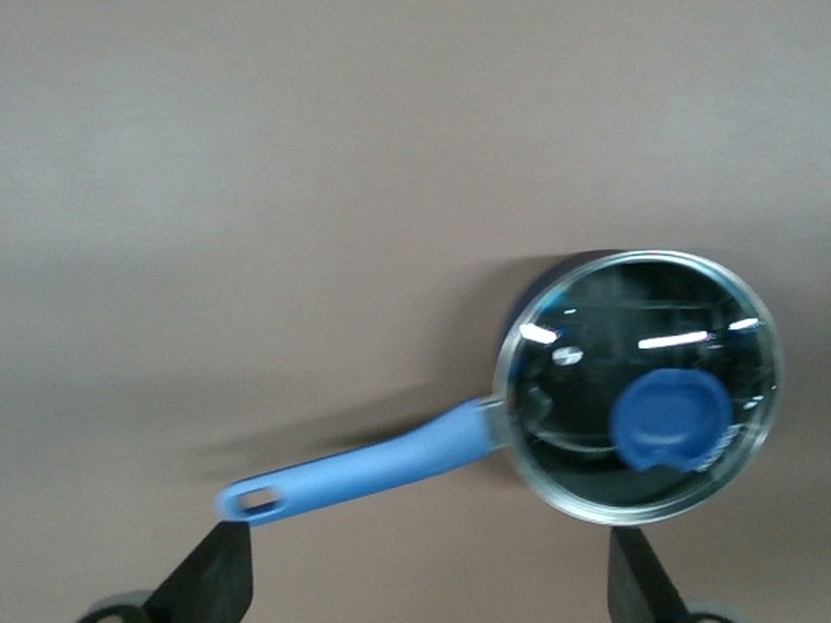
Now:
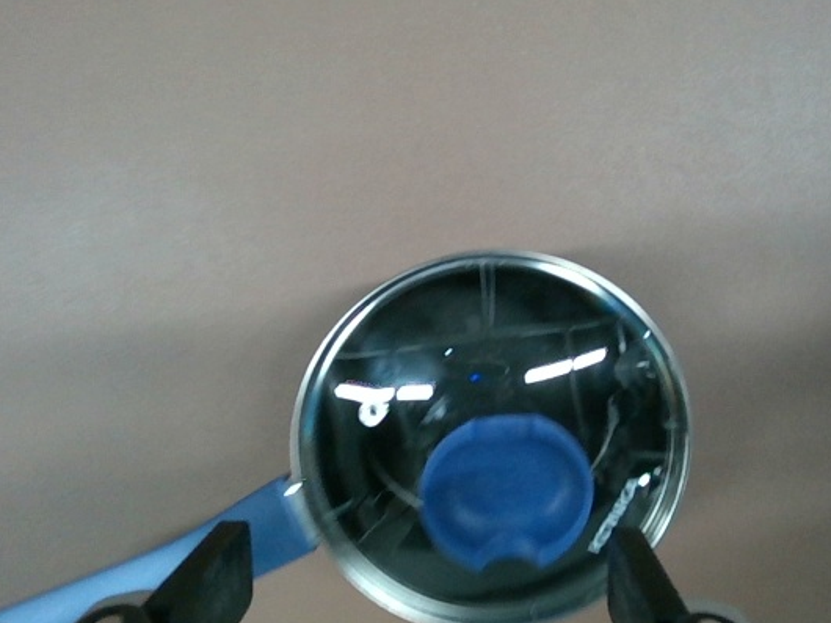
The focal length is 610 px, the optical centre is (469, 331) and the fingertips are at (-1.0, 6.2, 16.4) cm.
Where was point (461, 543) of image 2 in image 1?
[635, 452]
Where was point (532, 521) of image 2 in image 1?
[682, 442]
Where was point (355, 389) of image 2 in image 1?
[551, 338]
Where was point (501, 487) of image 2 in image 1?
[666, 416]
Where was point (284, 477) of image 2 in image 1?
[481, 396]
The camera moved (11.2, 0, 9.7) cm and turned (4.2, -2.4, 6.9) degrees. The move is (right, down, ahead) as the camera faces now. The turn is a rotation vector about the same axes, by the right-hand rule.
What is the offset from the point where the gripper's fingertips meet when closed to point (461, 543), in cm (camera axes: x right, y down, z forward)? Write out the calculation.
Same point in image 1: (635, 452)
Lens distortion: small
Corrected for the turn = (635, 452) rotated by (-4.2, 2.4, -6.9) degrees = (682, 478)
Parallax in x = 682 - 461 = 221 px
Pixels from centre = 682 - 469 = 213 px
Depth = (focal length · move right - pixels from centre · move ahead) / parallax = (610 · 11.2 - 213 · 9.7) / 221 = (6832 - 2066.1) / 221 = 4765.9 / 221 = 21.6 cm
Right of the camera = (x - centre x) · depth / focal length = (461 - 469) · 21.6 / 610 = -0.3 cm
Down from the camera = (y - centre y) · depth / focal length = (543 - 331) · 21.6 / 610 = 7.5 cm
Offset = (right, down, depth) - fingertips = (-0.3, 7.5, 21.6) - (-1.0, 6.2, 16.4) = (0.7, 1.3, 5.2) cm
Between the fingers? no
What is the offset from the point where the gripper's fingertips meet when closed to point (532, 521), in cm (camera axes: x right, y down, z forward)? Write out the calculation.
Same point in image 1: (682, 442)
Lens distortion: small
Corrected for the turn = (682, 442) rotated by (-4.2, 2.4, -6.9) degrees = (729, 462)
Parallax in x = 729 - 532 = 197 px
Pixels from centre = 729 - 469 = 260 px
Depth = (focal length · move right - pixels from centre · move ahead) / parallax = (610 · 11.2 - 260 · 9.7) / 197 = (6832 - 2522) / 197 = 4310 / 197 = 21.9 cm
Right of the camera = (x - centre x) · depth / focal length = (532 - 469) · 21.9 / 610 = 2.3 cm
Down from the camera = (y - centre y) · depth / focal length = (521 - 331) · 21.9 / 610 = 6.8 cm
Offset = (right, down, depth) - fingertips = (2.3, 6.8, 21.9) - (-1.0, 6.2, 16.4) = (3.3, 0.6, 5.5) cm
Between the fingers? no
